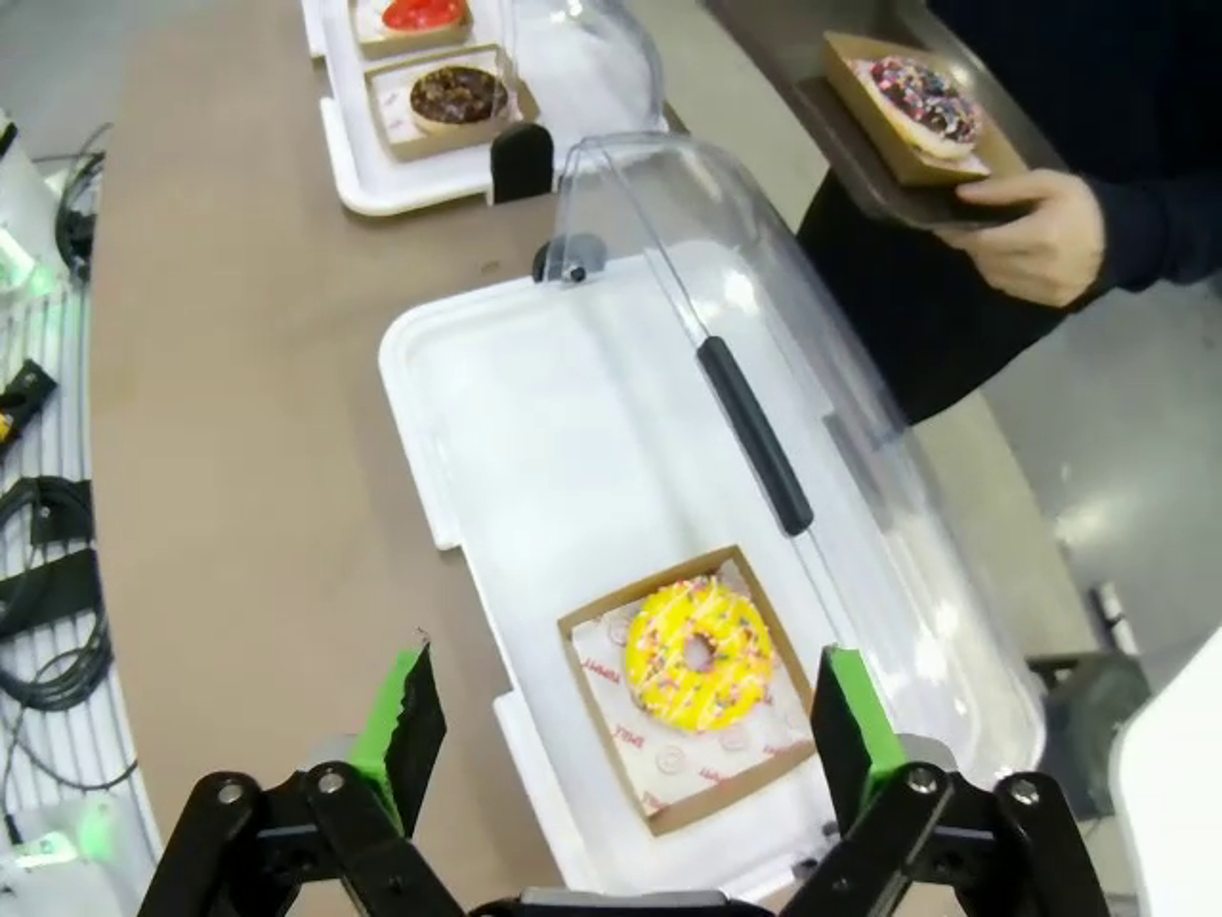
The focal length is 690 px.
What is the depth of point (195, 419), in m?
0.455
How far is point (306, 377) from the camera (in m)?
0.480
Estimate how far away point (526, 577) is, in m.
0.442
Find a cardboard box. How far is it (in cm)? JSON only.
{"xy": [736, 788], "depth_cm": 39.3}
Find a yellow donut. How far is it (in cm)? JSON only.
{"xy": [701, 698], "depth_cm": 39.6}
